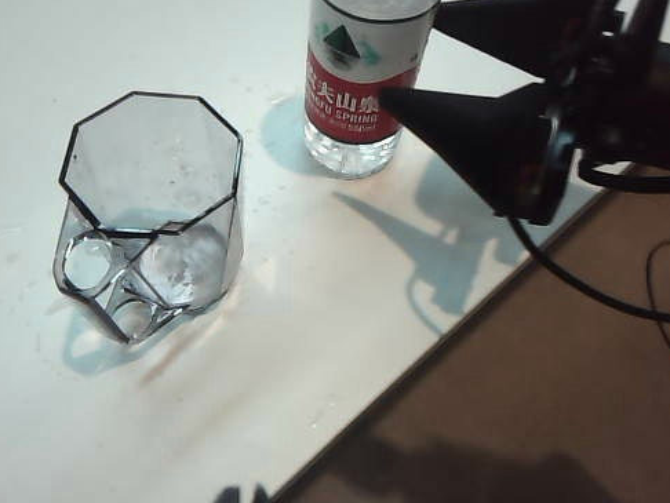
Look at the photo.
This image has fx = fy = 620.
1. With the mug as the reference, is the bottle to its left or right in the image?
right
2. Would the mug be narrow enough for fingers opened to 5 cm? (yes/no)
no
3. In the image, to move the mug to the bottle, is the direction down or up?
up
